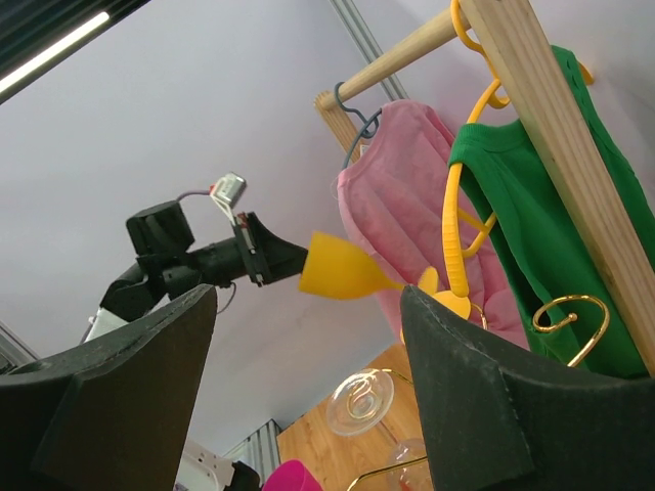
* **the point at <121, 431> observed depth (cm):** 8
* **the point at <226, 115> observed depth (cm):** 88
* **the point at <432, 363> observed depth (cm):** 11
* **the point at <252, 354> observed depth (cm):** 100
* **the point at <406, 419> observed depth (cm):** 77
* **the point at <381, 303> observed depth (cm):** 71
